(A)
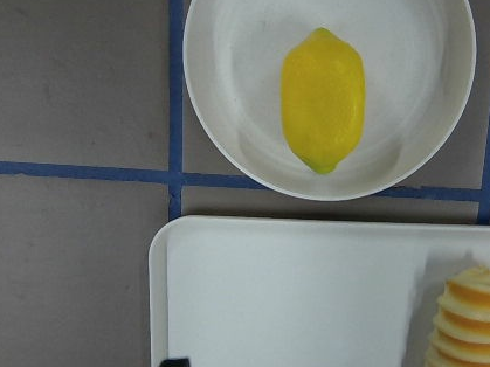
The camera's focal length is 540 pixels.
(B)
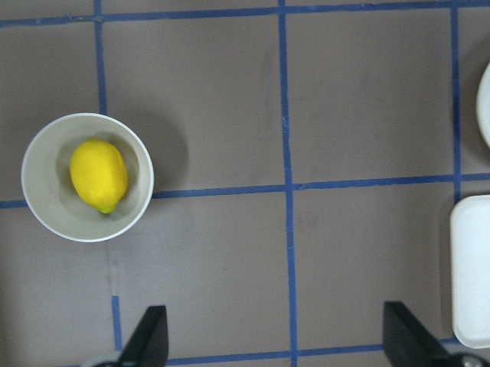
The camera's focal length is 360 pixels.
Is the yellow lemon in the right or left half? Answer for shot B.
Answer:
left
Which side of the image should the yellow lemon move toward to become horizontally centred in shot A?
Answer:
left
